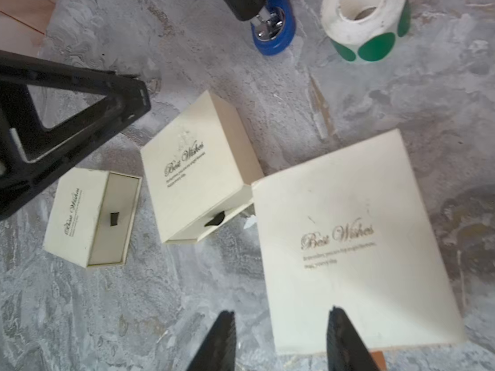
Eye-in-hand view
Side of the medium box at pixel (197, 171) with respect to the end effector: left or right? left
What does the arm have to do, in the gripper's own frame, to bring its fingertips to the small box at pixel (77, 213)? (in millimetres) left 192 mm, down 78 mm, forward 162 mm
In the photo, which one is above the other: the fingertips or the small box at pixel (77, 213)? the small box at pixel (77, 213)
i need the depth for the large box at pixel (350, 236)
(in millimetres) 156 mm
